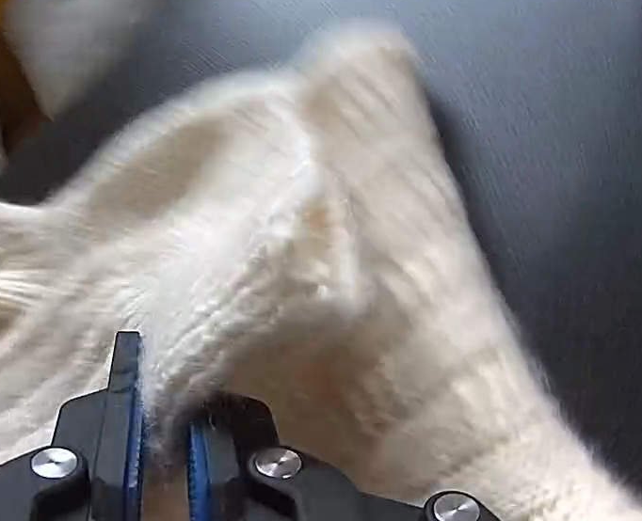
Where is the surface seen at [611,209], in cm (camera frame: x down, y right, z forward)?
(-1.1, 7.9, 14.3)

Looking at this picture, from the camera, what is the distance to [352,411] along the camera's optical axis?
12.5 centimetres

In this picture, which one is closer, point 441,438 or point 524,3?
point 441,438

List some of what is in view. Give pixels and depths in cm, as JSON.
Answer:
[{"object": "dark sofa seat", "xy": [631, 7], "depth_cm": 15.6}]

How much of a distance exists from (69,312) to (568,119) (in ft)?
0.587

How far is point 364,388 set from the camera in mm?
126

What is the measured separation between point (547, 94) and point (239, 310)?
0.385 ft

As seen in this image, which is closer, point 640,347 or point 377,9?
point 640,347

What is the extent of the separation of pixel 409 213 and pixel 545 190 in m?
0.044

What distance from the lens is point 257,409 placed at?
0.103 meters

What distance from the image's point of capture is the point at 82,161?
274 mm

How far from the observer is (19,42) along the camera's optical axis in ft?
2.005

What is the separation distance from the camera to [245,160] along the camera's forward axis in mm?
174

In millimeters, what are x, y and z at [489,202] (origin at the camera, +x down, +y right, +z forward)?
(-15, 49, 162)

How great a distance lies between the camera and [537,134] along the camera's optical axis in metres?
0.161

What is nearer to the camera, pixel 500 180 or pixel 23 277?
pixel 500 180

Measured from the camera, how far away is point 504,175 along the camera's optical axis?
6.43 inches

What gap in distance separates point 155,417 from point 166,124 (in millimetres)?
124
